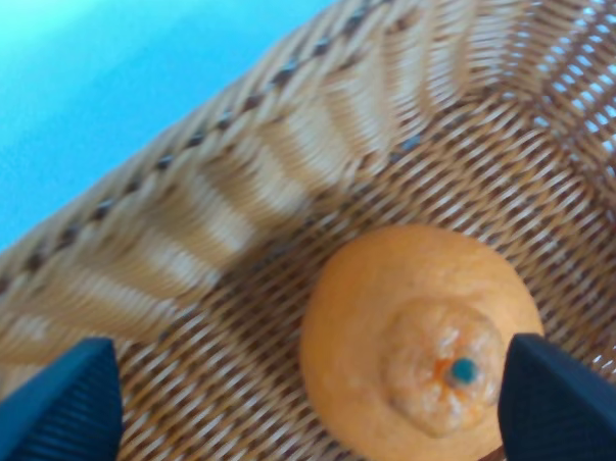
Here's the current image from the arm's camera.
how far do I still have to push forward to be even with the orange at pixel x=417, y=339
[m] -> 0.048 m
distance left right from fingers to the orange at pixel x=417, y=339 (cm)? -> 3.2 cm to the right
